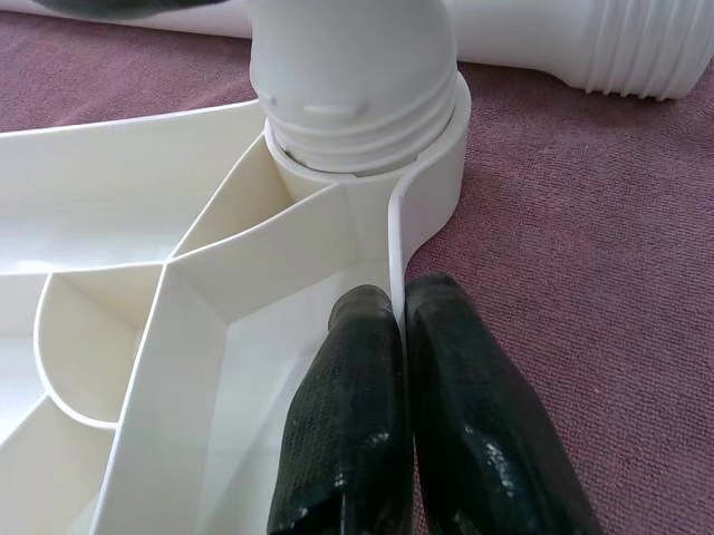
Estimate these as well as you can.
Could you check which is nearer to the camera, the point at 372,347 or the point at 592,135?
Answer: the point at 372,347
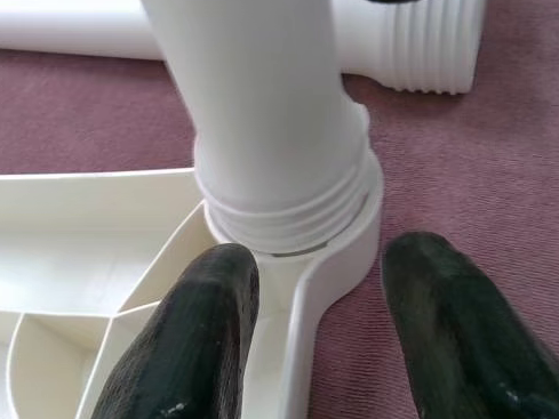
Could you check which is nearer to the camera, the point at 530,316 or the point at 511,151?
Answer: the point at 530,316
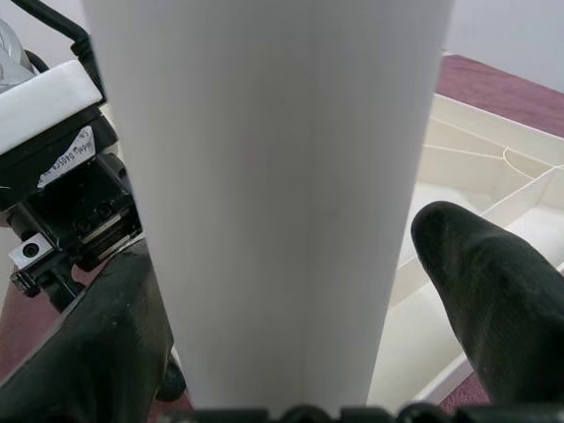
Could you check which is nearer to the camera, the point at 419,57 or the point at 30,179?
Answer: the point at 419,57
